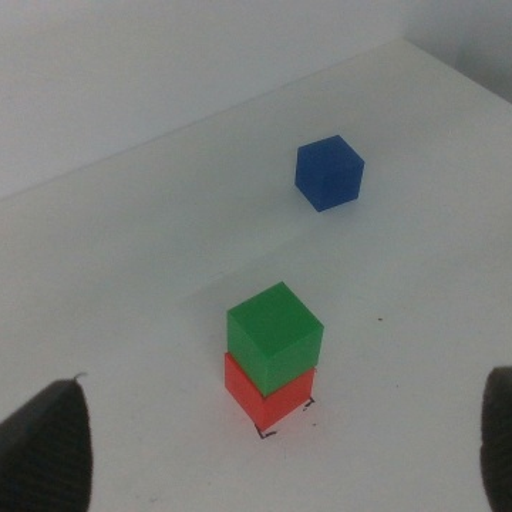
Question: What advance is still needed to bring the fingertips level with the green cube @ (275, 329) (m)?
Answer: 0.294 m

